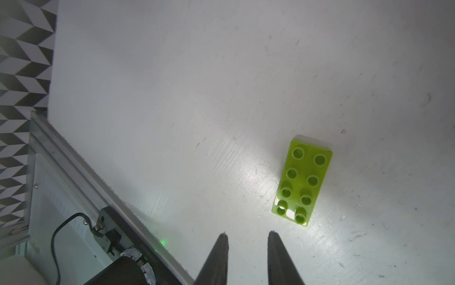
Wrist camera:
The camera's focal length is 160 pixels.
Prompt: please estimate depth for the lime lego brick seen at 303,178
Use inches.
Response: 5.0 inches

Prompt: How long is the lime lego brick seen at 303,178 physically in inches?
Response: 2.6 inches

